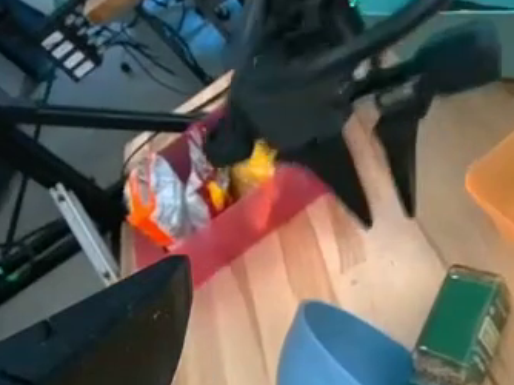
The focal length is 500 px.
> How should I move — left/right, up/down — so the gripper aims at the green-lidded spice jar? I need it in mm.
88mm right and 147mm down
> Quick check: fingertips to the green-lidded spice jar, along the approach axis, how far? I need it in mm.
202mm
